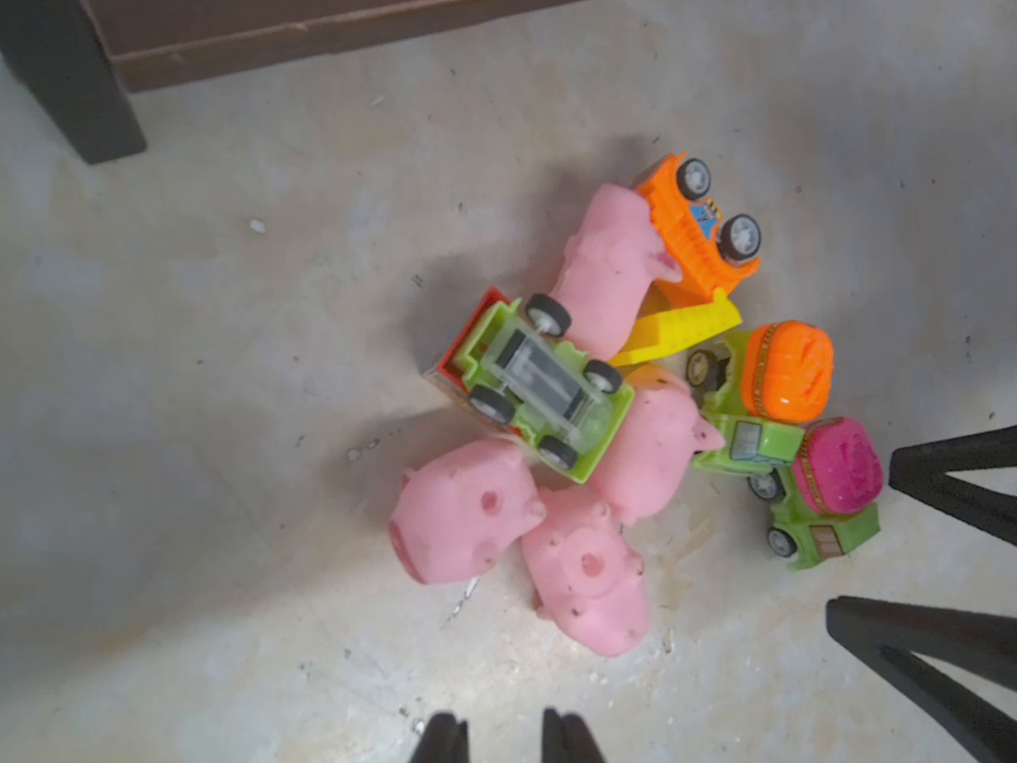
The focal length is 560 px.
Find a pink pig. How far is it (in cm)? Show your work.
Position in the image: (583, 565)
Edges: (535, 585), (639, 554)
Span in the image = sqrt((639 - 535)^2 + (585 - 554)^2) = 109 px
Actual span ≈ 3.1 cm
Distance from the camera = focal length * actual span / span in the image = 560 * 3.1 / 109 = 15.9 cm
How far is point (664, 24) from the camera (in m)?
0.196
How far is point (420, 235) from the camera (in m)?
0.165
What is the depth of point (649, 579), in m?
0.191
